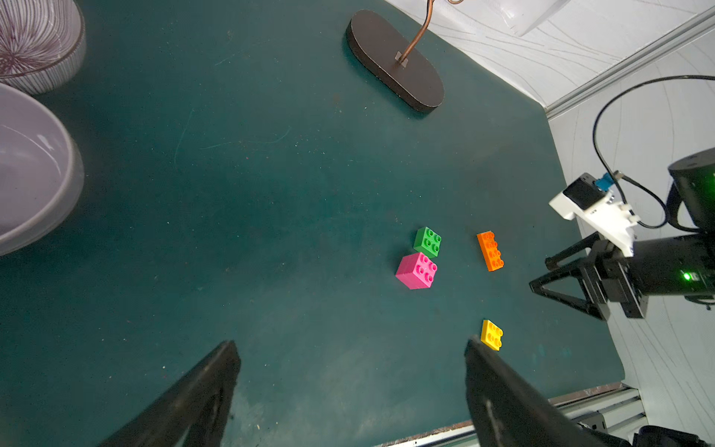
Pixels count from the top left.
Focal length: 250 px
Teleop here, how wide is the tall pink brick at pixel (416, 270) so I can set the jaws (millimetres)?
45 millimetres

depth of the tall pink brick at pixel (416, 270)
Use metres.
0.314 metres

